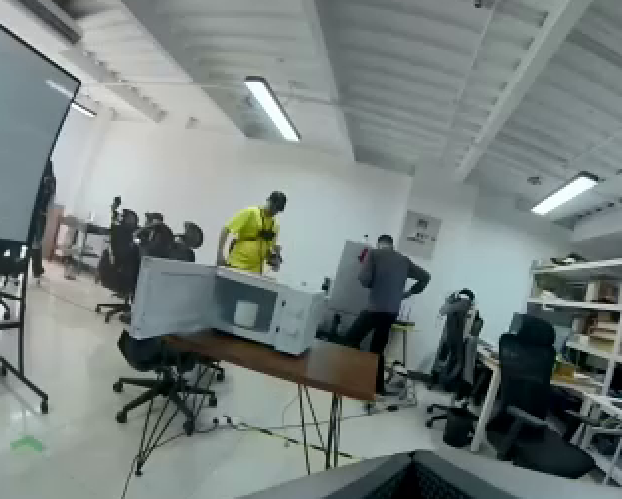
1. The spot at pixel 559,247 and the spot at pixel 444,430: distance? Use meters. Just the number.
3.35
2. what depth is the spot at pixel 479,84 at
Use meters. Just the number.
2.14
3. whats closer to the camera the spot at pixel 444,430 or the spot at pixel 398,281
spot at pixel 444,430
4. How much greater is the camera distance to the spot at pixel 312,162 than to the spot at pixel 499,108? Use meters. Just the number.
2.42
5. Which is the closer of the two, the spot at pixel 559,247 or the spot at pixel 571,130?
spot at pixel 571,130
